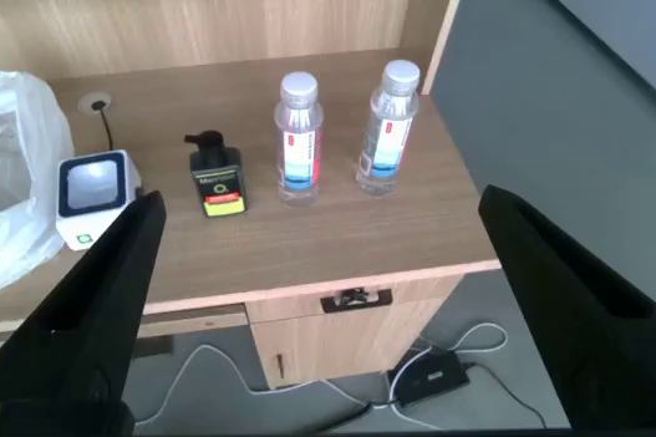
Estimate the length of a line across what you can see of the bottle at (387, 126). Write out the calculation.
Actual span ≈ 4.9 cm
Endpoints: (368, 123), (408, 131)
Span in the image = √((408 - 368)² + (131 - 123)²) = 41 px
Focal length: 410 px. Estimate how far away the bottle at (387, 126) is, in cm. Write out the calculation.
Depth = focal length · actual span / span in the image = 410 · 4.9 / 41 = 49.0 cm
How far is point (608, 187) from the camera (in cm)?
156.9
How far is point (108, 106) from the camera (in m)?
0.71
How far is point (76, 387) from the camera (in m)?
0.07
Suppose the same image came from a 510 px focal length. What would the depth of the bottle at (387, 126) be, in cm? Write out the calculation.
Depth = focal length · actual span / span in the image = 510 · 4.9 / 41 = 61.0 cm
